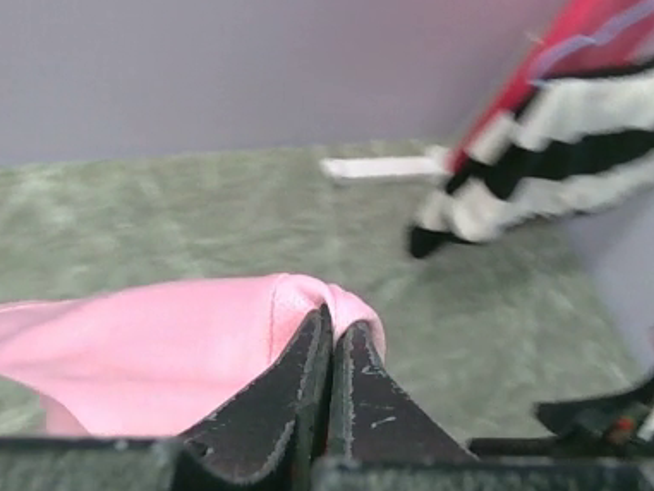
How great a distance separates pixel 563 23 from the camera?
563 mm

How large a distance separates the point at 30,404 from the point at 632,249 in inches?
29.76

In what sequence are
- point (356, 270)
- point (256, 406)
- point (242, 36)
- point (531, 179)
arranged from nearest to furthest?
point (256, 406)
point (531, 179)
point (242, 36)
point (356, 270)

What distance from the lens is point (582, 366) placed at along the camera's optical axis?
2.799ft

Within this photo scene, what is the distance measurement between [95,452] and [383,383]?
7.1cm

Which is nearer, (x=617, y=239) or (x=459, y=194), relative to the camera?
(x=459, y=194)

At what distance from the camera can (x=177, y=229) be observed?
0.769m

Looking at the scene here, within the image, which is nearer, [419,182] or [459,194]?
[459,194]

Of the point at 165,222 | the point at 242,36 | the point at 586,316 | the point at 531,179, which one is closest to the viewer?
the point at 531,179

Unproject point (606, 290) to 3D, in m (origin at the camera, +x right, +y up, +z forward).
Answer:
(0.404, -0.066, 0.946)

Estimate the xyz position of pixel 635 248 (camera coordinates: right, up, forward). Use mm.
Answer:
(423, -4, 894)

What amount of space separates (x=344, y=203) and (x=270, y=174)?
3.98 inches

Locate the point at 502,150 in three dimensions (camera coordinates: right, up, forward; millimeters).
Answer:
(156, 85, 590)

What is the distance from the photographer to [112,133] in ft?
2.507

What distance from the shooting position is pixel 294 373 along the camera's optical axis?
0.349 feet

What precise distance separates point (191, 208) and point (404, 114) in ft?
1.071

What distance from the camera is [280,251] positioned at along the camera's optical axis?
0.798 m

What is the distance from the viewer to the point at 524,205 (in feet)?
2.178

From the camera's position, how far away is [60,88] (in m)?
0.688

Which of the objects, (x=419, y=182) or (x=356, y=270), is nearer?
(x=356, y=270)

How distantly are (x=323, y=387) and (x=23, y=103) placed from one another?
678 millimetres

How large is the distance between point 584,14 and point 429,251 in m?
0.310

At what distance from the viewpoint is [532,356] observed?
0.835m
